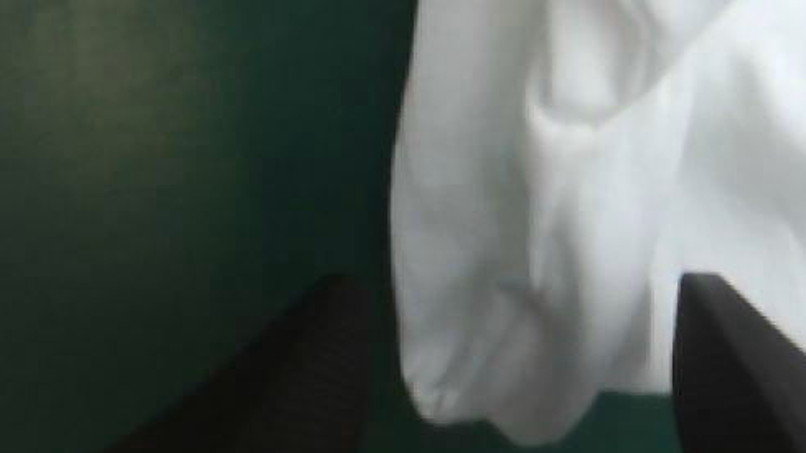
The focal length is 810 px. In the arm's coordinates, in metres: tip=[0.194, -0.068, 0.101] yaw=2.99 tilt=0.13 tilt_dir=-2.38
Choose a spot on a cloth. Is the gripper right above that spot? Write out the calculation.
Cloth: pixel (735, 33)
Where the gripper would land: (520, 282)
Error right in the image ≈ 0.035 m
Error up in the image ≈ 0.040 m
Image right, in the arm's axes = (cos(yaw), sin(yaw)) = (cos(2.99), sin(2.99)) = (-0.989, 0.151)
Image up, in the arm's axes = (-sin(yaw), cos(yaw)) = (-0.151, -0.989)
Move = error right × image right + error up × image up = 0.035 × (-0.989, 0.151) + 0.040 × (-0.151, -0.989) = (-0.041, -0.034) m
Target = tip + move = (0.194, -0.068) + (-0.041, -0.034) = (0.153, -0.102) m
Length of the move = √((-0.041)² + (-0.034)²) = 0.053 m
Lined up (within 0.02 m)? 0.053 ≥ 0.02, so no
